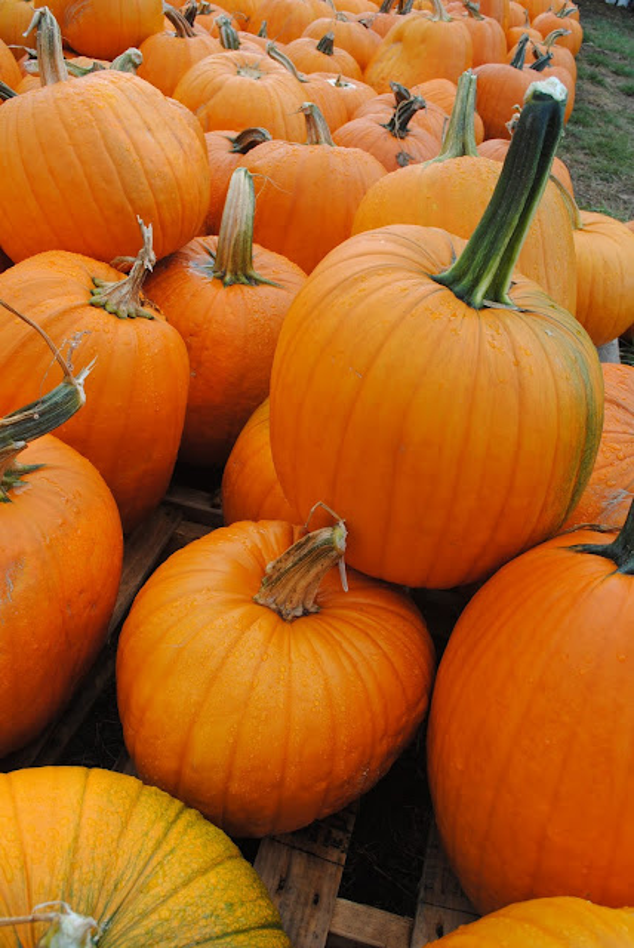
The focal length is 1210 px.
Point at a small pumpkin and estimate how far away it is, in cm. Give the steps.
Location: (268, 677)
Opposite edges: (117, 689), (431, 662)
Size in the image = sqrt((431 - 117)^2 + (689 - 662)^2) = 315 px
Actual size: about 27.4 cm
Depth = focal length * actual size / size in the image = 1210 * 27.4 / 315 = 105.3 cm
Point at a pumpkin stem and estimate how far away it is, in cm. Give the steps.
Location: (510, 202)
Opposite edges: (471, 305), (557, 80)
Size in the image = sqrt((557 - 471)^2 + (305 - 80)^2) = 241 px
Actual size: about 19.9 cm
Depth = focal length * actual size / size in the image = 1210 * 19.9 / 241 = 99.9 cm
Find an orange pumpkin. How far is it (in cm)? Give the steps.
Location: (440, 388)
Opposite edges: (396, 579), (538, 86)
Size in the image = sqrt((538 - 396)^2 + (579 - 86)^2) = 513 px
Actual size: about 43.7 cm
Depth = focal length * actual size / size in the image = 1210 * 43.7 / 513 = 103.1 cm
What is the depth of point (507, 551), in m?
1.077
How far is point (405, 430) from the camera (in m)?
1.012
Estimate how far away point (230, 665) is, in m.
1.033
